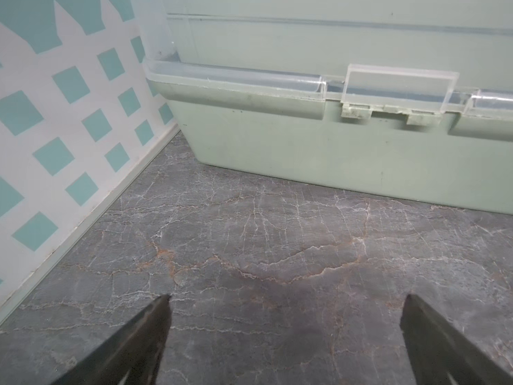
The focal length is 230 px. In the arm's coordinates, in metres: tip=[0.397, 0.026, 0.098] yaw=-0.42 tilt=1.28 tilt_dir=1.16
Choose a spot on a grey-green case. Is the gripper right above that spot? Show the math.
Grey-green case: pixel (345, 159)
Spot straight below the gripper: (287, 364)
Error right in the image ≈ 0.056 m
Error up in the image ≈ 0.135 m
Image right, in the arm's axes = (cos(yaw), sin(yaw)) = (cos(-0.42), sin(-0.42)) = (0.913, -0.408)
Image up, in the arm's axes = (-sin(yaw), cos(yaw)) = (0.408, 0.913)
Move = error right × image right + error up × image up = 0.056 × (0.913, -0.408) + 0.135 × (0.408, 0.913) = (0.106, 0.100) m
Target = tip + move = (0.397, 0.026) + (0.106, 0.100) = (0.503, 0.126) m
Length of the move = √(0.106² + 0.100²) = 0.146 m
Lined up (within 0.02 m)? 0.146 ≥ 0.02, so no
